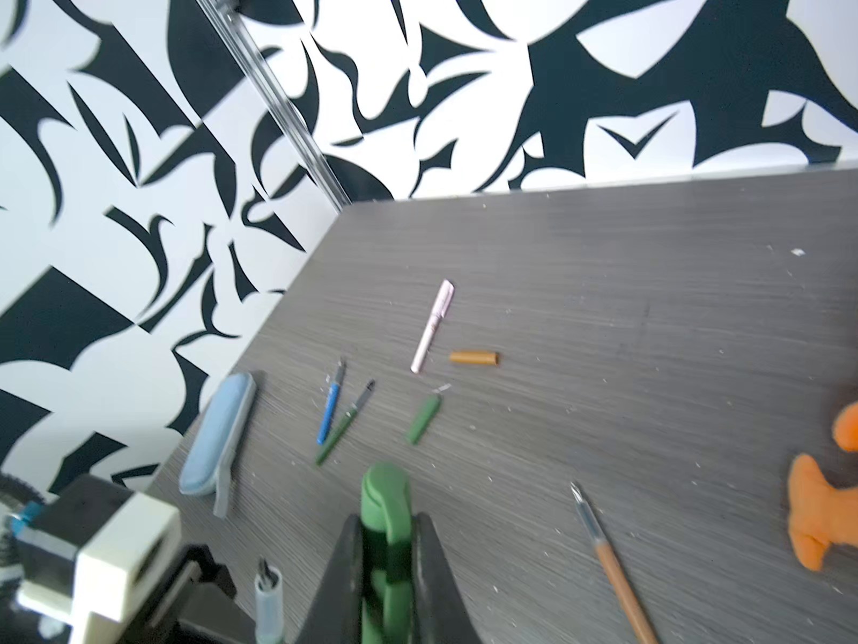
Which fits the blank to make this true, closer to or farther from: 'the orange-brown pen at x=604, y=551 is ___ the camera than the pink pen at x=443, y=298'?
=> closer to
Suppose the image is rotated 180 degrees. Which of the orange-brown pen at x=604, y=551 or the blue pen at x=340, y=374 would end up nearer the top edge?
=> the orange-brown pen
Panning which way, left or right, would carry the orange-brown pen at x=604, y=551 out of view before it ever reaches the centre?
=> left
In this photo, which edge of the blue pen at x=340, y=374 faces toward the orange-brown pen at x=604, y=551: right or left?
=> right
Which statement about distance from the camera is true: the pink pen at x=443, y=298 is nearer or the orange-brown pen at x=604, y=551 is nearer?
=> the orange-brown pen is nearer
